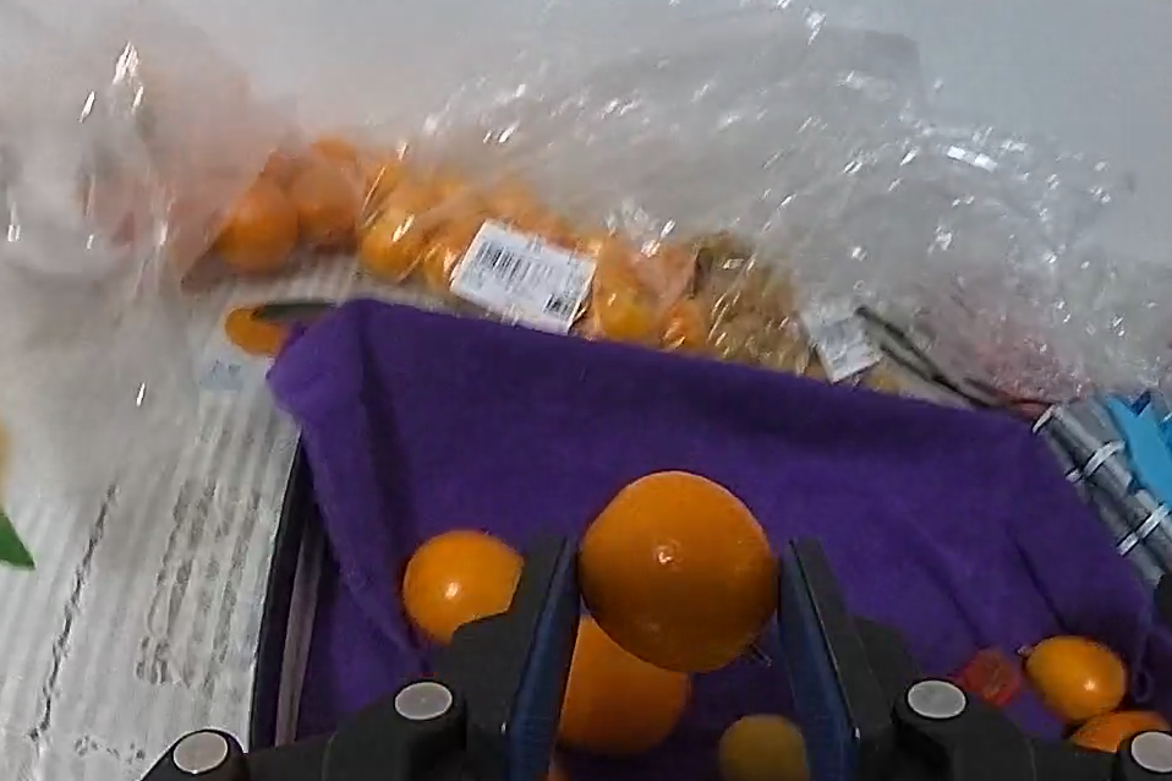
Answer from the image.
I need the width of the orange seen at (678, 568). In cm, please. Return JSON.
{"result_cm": 3.1}
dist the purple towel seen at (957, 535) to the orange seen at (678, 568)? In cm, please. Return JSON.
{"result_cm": 23.5}
